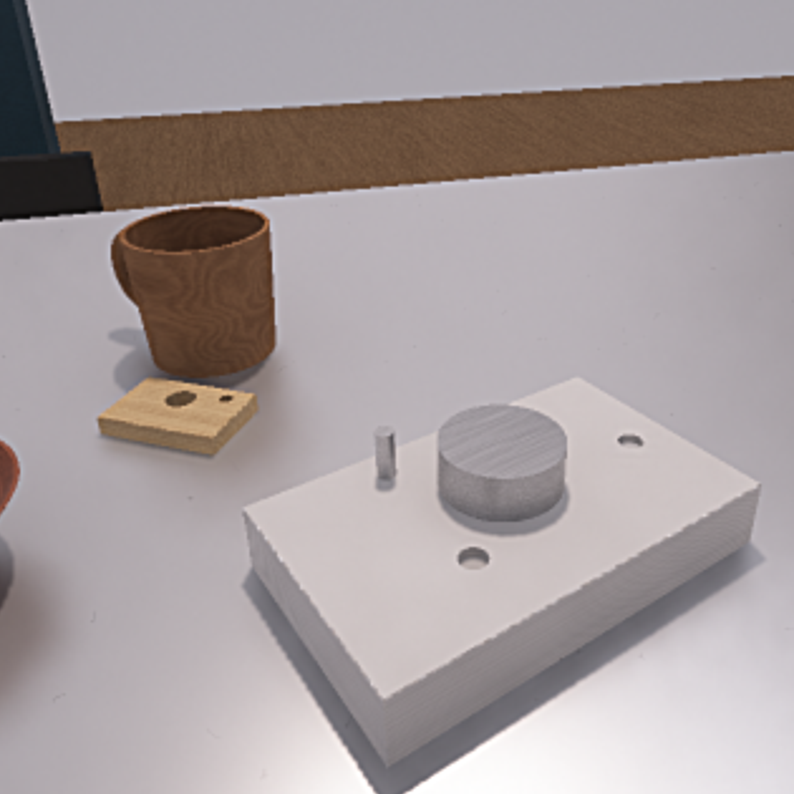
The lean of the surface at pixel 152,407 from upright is 89°.
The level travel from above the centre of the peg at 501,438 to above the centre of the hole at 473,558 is 4 cm.
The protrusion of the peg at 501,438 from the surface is 2 cm.
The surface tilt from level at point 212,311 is 86°.
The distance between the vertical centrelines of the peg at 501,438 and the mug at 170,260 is 23 cm.
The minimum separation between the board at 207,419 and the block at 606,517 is 8 cm.
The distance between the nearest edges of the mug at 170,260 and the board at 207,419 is 2 cm.
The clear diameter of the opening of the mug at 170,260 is 7 cm.
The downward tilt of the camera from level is 31°.
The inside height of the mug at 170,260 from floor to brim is 7 cm.
